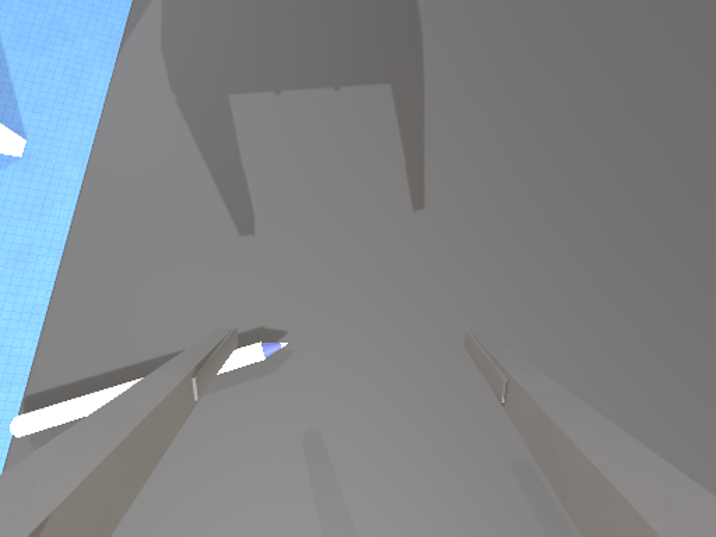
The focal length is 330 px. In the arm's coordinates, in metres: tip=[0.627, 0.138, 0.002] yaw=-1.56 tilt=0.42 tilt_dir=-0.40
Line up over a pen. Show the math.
Pen: at (99, 397)
Spot straight below the gripper: (334, 330)
Gap right in the picture ≈ -0.117 m
Gap up in the picture ≈ -0.033 m
Picture right, in the arm's axes = (cos(yaw), sin(yaw)) = (cos(-1.56), sin(-1.56)) = (0.011, -1.000)
Picture up, in the arm's axes = (-sin(yaw), cos(yaw)) = (1.000, 0.011)
Move = gap right × picture right + gap up × picture up = -0.117 × (0.011, -1.000) + (-0.033) × (1.000, 0.011) = (-0.034, 0.117) m
Target = tip + move = (0.627, 0.138) + (-0.034, 0.117) = (0.593, 0.255) m
Length of the move = √((-0.034)² + 0.117²) = 0.122 m
Lined up already (within 0.02 m)? 0.122 ≥ 0.02, so no
